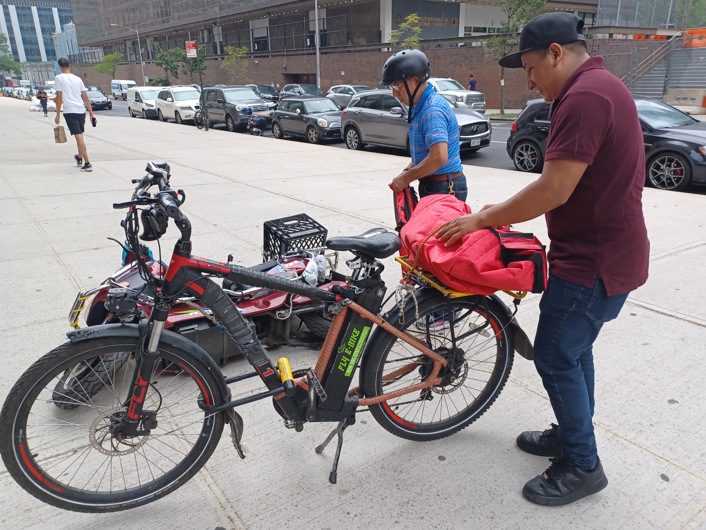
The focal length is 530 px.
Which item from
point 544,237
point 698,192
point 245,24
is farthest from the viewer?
point 245,24

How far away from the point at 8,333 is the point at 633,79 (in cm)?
2905

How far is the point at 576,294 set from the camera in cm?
211

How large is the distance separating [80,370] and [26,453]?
0.38 m

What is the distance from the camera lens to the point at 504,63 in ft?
8.36

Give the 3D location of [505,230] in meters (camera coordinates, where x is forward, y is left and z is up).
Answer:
(2.44, -0.71, 0.16)

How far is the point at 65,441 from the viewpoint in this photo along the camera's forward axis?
2.72 metres

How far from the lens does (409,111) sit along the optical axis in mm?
3754

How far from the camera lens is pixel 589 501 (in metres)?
2.35

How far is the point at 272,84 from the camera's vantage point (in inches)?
1946

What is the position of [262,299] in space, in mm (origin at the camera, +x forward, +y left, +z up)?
(3413, 581, -222)

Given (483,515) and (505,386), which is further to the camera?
(505,386)

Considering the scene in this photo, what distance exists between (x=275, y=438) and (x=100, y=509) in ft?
2.86

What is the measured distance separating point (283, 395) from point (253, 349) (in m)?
0.27

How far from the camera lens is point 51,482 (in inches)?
85.0

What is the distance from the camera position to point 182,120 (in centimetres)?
2319

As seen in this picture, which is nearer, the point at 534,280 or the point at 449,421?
the point at 534,280

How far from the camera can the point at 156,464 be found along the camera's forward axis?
101 inches

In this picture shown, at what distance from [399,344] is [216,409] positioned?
0.90 m

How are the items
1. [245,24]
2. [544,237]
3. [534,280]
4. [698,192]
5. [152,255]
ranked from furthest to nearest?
[245,24] → [698,192] → [544,237] → [152,255] → [534,280]

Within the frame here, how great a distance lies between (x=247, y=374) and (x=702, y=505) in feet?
6.90

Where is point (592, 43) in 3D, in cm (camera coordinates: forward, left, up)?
(2725, -1244, 1148)

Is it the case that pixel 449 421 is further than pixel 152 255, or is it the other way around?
pixel 152 255
